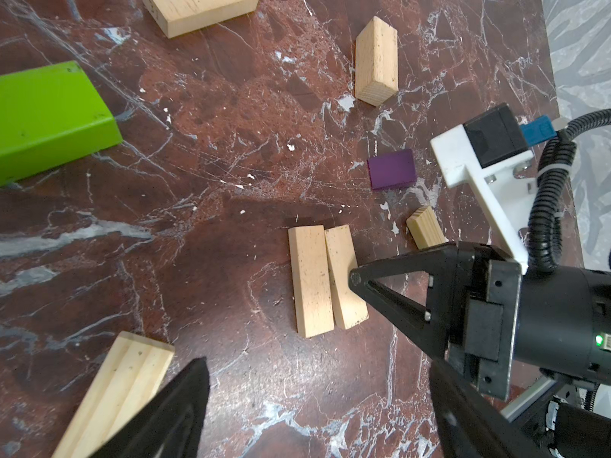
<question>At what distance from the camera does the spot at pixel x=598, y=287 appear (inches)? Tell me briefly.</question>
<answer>Depth: 4.9 inches.</answer>
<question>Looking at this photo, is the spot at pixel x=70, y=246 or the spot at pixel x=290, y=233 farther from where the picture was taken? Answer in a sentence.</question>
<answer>The spot at pixel x=290, y=233, it's more distant.</answer>
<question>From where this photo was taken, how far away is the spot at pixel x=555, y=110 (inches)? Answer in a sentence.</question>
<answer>The depth is 19.4 inches.</answer>
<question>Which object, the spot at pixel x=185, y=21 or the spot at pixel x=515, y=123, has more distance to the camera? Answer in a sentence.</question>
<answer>I think the spot at pixel x=185, y=21.</answer>
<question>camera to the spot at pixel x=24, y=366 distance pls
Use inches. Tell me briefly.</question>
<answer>Depth: 5.3 inches.</answer>
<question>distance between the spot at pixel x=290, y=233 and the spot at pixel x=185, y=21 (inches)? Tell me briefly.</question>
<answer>5.9 inches</answer>
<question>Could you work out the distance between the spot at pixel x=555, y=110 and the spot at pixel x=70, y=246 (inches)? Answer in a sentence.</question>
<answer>I'd say 30.1 inches.</answer>
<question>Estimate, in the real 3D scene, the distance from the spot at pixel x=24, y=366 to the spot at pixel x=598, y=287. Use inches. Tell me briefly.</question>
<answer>Approximately 11.5 inches.</answer>
